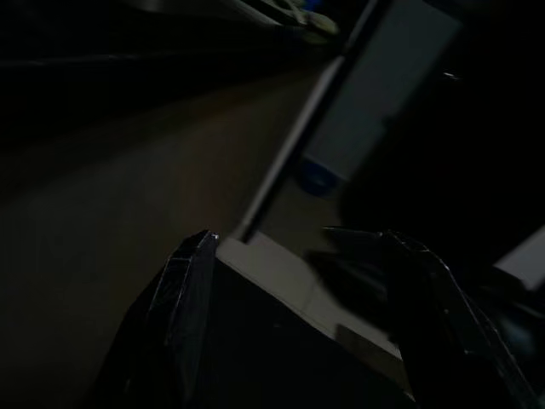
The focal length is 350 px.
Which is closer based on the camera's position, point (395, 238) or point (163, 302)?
point (163, 302)

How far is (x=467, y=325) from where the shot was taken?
0.068m

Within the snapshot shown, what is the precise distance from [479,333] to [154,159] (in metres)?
0.357

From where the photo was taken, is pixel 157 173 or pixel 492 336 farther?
pixel 157 173

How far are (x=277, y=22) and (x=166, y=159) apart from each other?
0.533 m

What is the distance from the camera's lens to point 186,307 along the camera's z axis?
0.075 metres

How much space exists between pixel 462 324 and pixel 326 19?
903mm

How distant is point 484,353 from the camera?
6.3 cm

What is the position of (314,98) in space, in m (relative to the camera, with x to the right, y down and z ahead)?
(0.120, -0.290, 1.025)

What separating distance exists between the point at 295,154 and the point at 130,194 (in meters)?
0.793

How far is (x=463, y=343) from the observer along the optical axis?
6.5 cm

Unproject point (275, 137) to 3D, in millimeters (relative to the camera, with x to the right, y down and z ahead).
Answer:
(4, -153, 898)

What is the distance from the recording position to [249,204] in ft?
3.876

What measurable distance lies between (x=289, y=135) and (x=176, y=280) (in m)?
1.019

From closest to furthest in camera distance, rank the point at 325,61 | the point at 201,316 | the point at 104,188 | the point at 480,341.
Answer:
the point at 480,341, the point at 201,316, the point at 104,188, the point at 325,61

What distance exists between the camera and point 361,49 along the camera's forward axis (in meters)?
0.982

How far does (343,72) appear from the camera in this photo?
100.2 centimetres

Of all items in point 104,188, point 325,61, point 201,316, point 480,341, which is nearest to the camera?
point 480,341

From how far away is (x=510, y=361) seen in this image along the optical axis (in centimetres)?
6.2

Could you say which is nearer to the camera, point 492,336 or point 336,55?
point 492,336

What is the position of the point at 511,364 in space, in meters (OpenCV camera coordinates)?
(0.043, 0.030, 0.062)

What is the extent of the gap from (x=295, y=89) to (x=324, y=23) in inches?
7.52

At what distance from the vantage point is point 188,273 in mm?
79
